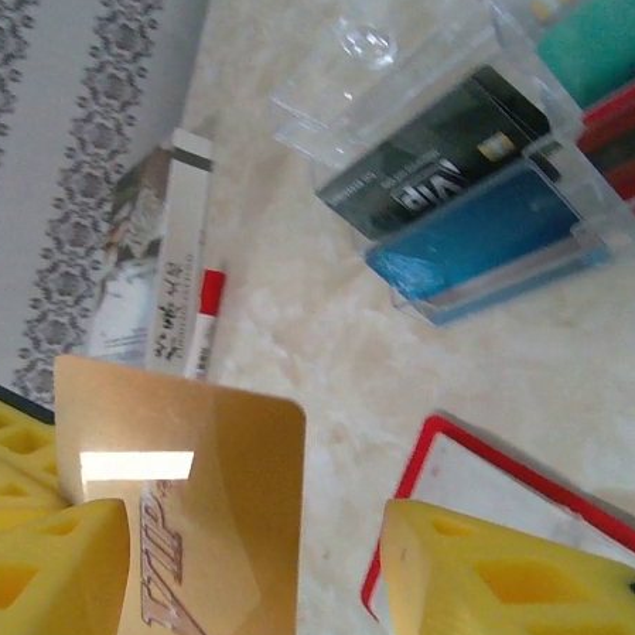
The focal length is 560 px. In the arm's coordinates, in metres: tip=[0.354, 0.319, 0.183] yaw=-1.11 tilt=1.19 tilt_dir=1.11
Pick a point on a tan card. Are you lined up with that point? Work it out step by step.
Tan card: at (198, 454)
Spot straight below the gripper: (257, 527)
Error right in the image ~ -0.004 m
Error up in the image ~ 0.012 m
Image right, in the arm's axes = (cos(yaw), sin(yaw)) = (cos(-1.11), sin(-1.11)) = (0.445, -0.896)
Image up, in the arm's axes = (-sin(yaw), cos(yaw)) = (0.896, 0.445)
Move = error right * image right + error up * image up = -0.004 * (0.445, -0.896) + 0.012 * (0.896, 0.445) = (0.009, 0.009) m
Target = tip + move = (0.354, 0.319) + (0.009, 0.009) = (0.363, 0.328) m
Distance to move = sqrt(0.009**2 + 0.009**2) = 0.013 m
Lined up (within 0.02 m)? 0.013 < 0.02, so yes
